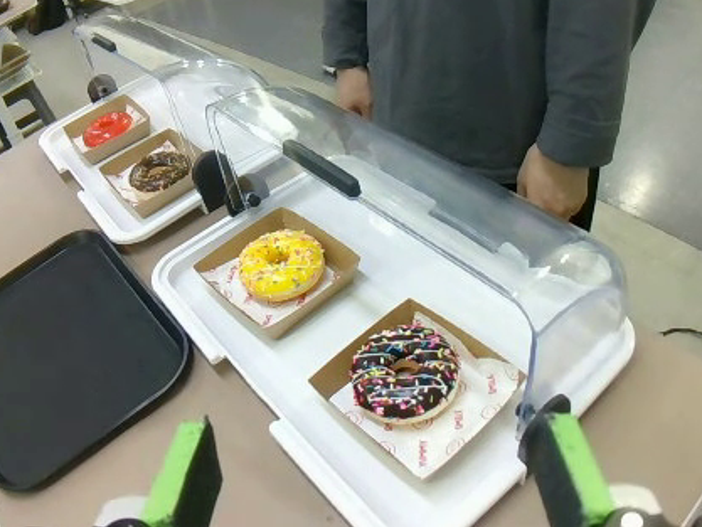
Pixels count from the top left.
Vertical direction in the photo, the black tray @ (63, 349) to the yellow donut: up.
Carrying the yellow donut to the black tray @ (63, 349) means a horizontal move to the left in the frame.
